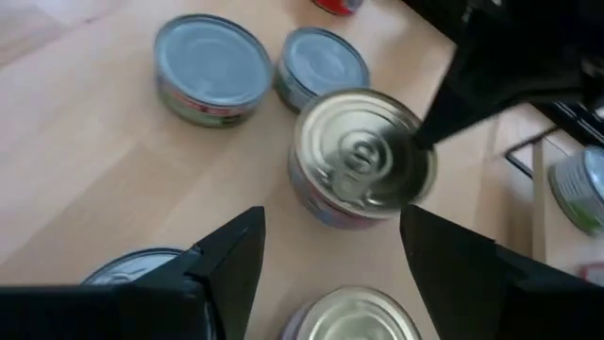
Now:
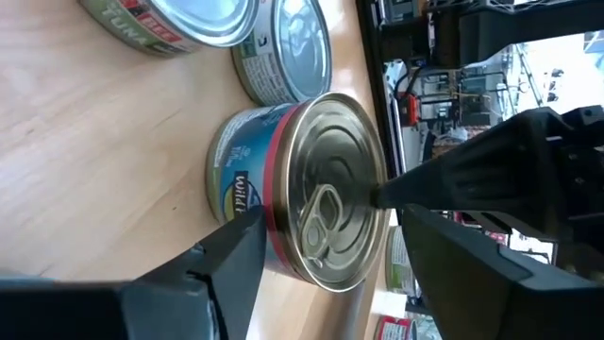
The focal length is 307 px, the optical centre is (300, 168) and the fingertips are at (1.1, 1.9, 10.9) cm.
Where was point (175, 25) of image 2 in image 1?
[223, 104]
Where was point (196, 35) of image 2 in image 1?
[240, 102]
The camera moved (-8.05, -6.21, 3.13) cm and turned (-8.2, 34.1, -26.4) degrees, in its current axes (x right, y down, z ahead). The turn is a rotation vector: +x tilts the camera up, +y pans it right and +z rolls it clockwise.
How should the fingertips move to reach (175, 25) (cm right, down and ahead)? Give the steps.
Same point in image 1: (223, 104)
Lens distortion: small
With the camera's turn undone = (223, 104) rotated by (8.2, -34.1, 26.4) degrees = (31, -76)
Parallax in x = 31 − 175 = -144 px
Pixels from centre = 31 − 300 = -269 px
Depth = (focal length × move right − pixels from centre × move ahead) / parallax = (307 × (-8.05) − (-269) × 3.13) / (-144) = (-2471.35 − (-841.97)) / (-144) = -1629.38 / (-144) = 11.3 cm
Right of the camera = (x − centre x) × depth / focal length = (175 − 300) × 11.3 / 307 = -4.6 cm
Down from the camera = (y − centre y) × depth / focal length = (25 − 168) × 11.3 / 307 = -5.3 cm
Offset = (right, down, depth) − fingertips = (-4.6, -5.3, 11.3) − (1.1, 1.9, 10.9) = (-5.7, -7.2, 0.4) cm
Would the fingertips close on that exact spot? no
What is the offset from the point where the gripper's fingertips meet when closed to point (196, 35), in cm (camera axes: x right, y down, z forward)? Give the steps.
Same point in image 1: (240, 102)
Lens distortion: small
With the camera's turn undone = (240, 102) rotated by (8.2, -34.1, 26.4) degrees = (62, -59)
Parallax in x = 62 − 196 = -134 px
Pixels from centre = 62 − 300 = -238 px
Depth = (focal length × move right − pixels from centre × move ahead) / parallax = (307 × (-8.05) − (-238) × 3.13) / (-134) = (-2471.35 − (-744.94)) / (-134) = -1726.41 / (-134) = 12.9 cm
Right of the camera = (x − centre x) × depth / focal length = (196 − 300) × 12.9 / 307 = -4.4 cm
Down from the camera = (y − centre y) × depth / focal length = (35 − 168) × 12.9 / 307 = -5.6 cm
Offset = (right, down, depth) − fingertips = (-4.4, -5.6, 12.9) − (1.1, 1.9, 10.9) = (-5.5, -7.5, 2.0) cm
Would the fingertips close on that exact spot? no
